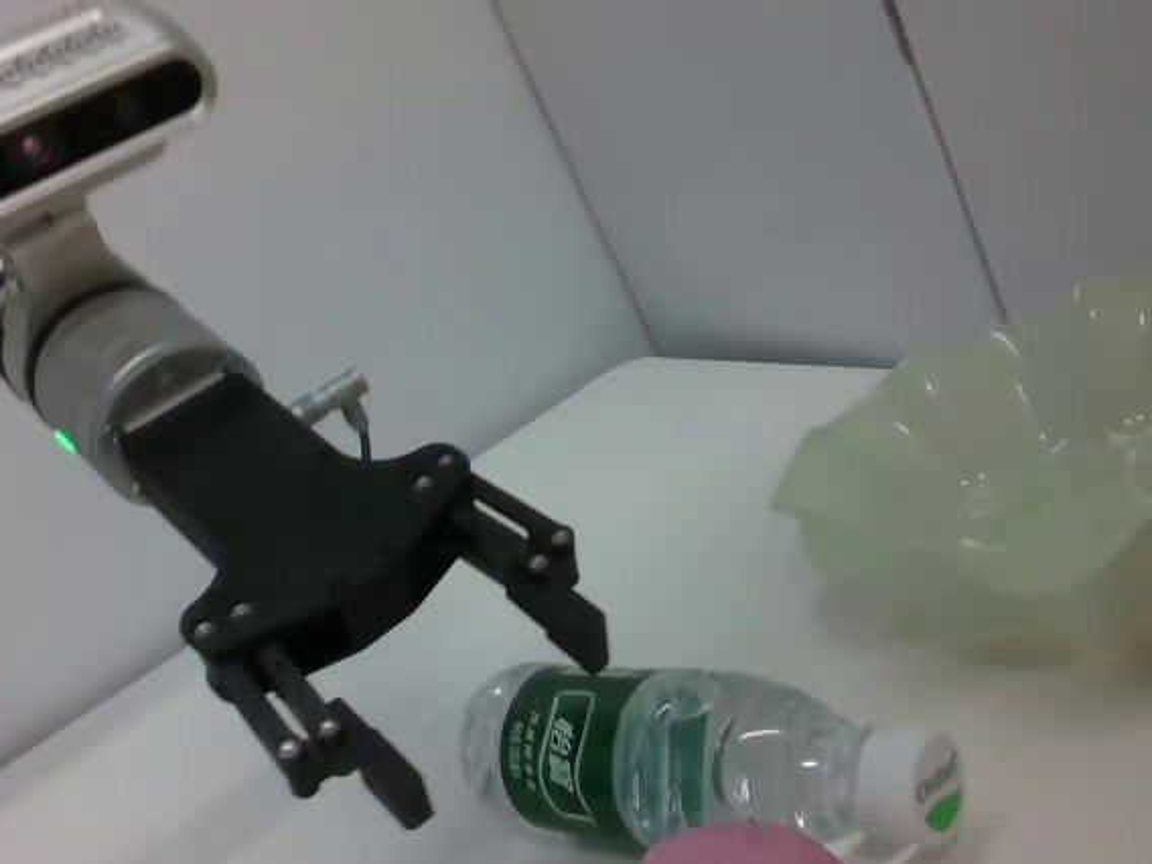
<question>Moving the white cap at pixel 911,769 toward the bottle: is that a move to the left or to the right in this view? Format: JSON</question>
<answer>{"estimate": "left"}</answer>
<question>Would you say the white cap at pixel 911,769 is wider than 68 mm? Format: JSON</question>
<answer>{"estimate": false}</answer>
